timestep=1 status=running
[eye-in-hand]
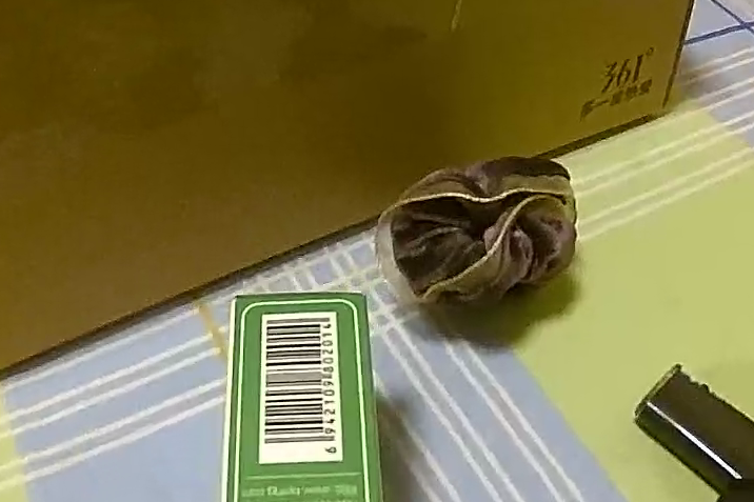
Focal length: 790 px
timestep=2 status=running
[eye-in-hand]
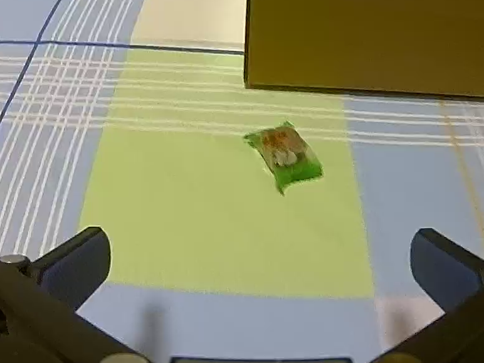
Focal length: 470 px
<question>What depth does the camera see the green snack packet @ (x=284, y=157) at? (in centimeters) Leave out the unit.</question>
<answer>24.7</answer>
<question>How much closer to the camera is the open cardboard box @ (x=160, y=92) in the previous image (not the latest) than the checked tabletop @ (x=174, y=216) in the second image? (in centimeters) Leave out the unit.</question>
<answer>4.7</answer>
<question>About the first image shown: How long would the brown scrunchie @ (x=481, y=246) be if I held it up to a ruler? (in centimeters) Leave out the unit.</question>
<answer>5.9</answer>
